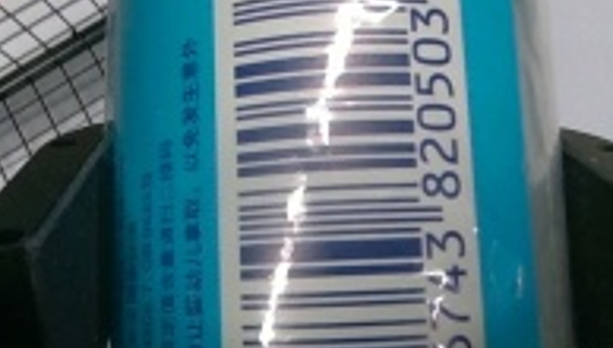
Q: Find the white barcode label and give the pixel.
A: (342,204)
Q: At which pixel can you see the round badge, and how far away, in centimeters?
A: Not in frame
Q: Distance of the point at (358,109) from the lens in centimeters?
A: 6.6 cm
